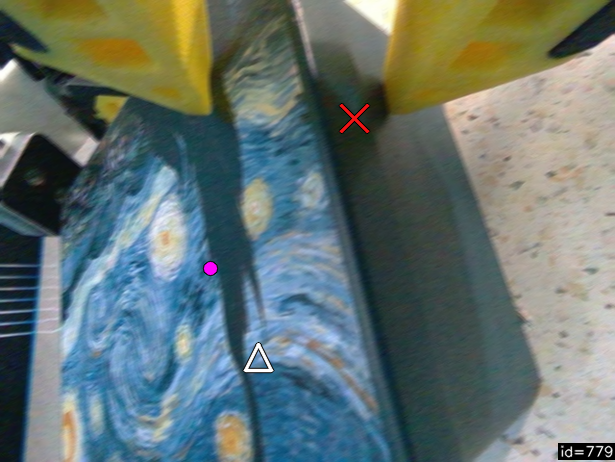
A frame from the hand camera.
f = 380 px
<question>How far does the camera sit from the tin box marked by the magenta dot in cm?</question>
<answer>Its depth is about 8.3 cm.</answer>
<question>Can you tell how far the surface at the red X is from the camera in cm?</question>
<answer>It's roughly 7.2 cm from the lens.</answer>
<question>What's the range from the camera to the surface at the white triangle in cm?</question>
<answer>I'd estimate 6.9 cm.</answer>
